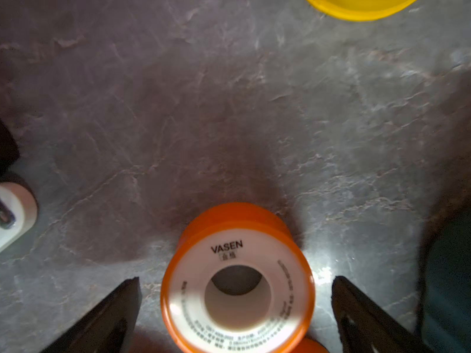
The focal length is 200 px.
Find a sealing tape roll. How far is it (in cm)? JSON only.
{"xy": [259, 321], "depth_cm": 9.6}
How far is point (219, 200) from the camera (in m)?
0.11
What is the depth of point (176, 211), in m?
0.11
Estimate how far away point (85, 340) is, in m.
0.06
